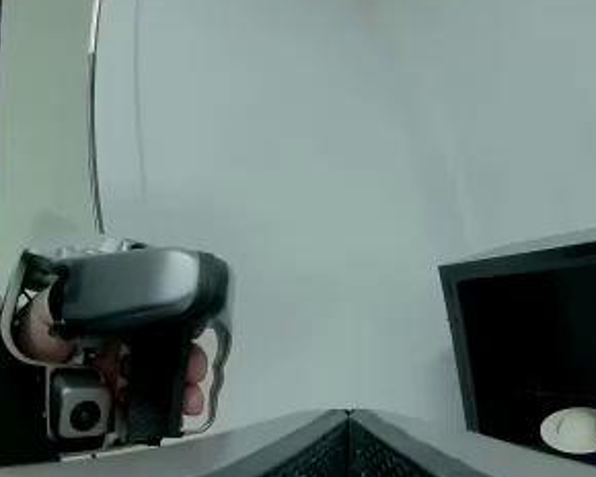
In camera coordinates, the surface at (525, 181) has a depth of 79.5 cm.
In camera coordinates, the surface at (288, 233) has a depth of 79.8 cm.
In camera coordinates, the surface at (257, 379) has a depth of 66.2 cm.
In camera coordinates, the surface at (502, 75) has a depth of 82.2 cm.
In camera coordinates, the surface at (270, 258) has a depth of 75.9 cm.
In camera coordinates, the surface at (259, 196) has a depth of 78.9 cm.
